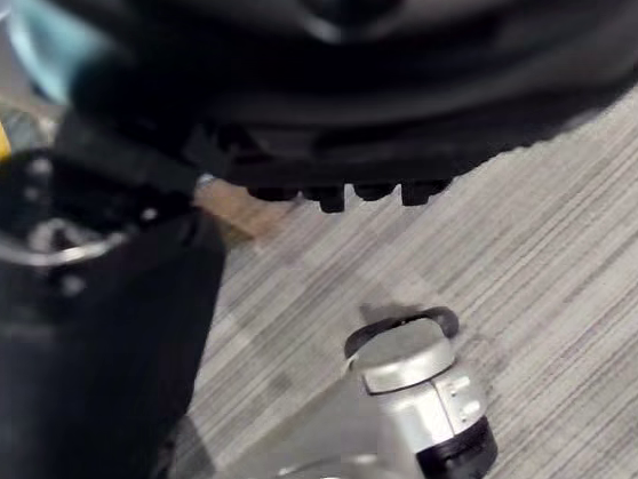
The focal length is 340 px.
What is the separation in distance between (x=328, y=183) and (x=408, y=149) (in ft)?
0.059

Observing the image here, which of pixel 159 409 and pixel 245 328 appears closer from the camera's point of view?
pixel 159 409

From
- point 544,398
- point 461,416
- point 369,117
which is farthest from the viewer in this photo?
point 544,398

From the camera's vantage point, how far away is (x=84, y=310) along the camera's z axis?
44 millimetres

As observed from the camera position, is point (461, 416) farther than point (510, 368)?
No

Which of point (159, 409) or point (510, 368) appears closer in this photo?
point (159, 409)

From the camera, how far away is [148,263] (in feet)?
0.161

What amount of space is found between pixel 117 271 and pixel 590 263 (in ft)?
2.233

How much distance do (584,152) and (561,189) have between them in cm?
7.2

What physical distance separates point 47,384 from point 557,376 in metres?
0.662

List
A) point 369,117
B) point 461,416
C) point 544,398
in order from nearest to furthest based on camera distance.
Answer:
1. point 369,117
2. point 461,416
3. point 544,398

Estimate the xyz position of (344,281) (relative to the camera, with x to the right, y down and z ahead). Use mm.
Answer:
(48, 78, 631)

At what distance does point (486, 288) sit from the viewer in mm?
578

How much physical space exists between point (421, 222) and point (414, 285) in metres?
0.113

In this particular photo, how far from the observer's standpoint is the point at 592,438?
50.2 centimetres

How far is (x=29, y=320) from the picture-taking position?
42 millimetres

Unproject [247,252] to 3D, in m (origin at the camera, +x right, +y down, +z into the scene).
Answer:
(-0.146, 0.027, 0.704)

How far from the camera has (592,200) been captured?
57.1cm

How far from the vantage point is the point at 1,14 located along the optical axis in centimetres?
28.1

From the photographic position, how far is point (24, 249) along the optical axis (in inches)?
1.63

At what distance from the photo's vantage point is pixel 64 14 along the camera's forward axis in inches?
1.69

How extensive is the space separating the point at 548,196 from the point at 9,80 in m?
0.732

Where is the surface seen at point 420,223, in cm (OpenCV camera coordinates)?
(18.0, -2.7, 62.1)
